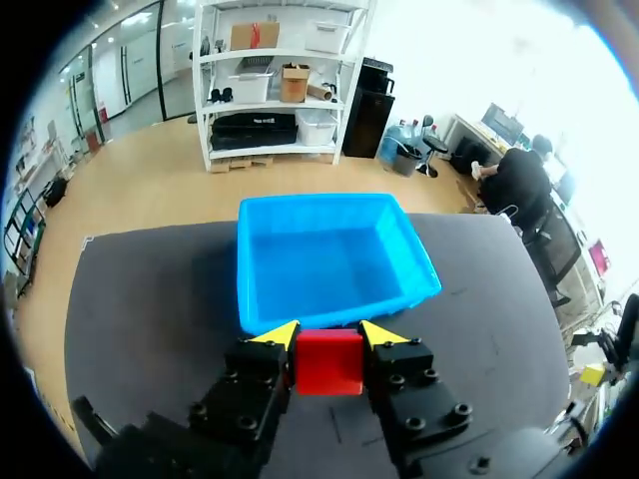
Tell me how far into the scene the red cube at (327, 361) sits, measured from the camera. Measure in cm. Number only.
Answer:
8.9
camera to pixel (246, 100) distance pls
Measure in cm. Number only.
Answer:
110.2
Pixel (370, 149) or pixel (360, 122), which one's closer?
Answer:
pixel (360, 122)
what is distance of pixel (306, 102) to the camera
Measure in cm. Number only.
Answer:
122.6
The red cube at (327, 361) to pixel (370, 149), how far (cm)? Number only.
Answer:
203.9
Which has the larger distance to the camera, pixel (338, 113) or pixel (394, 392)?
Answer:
pixel (338, 113)
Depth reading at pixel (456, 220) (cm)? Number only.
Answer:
43.4
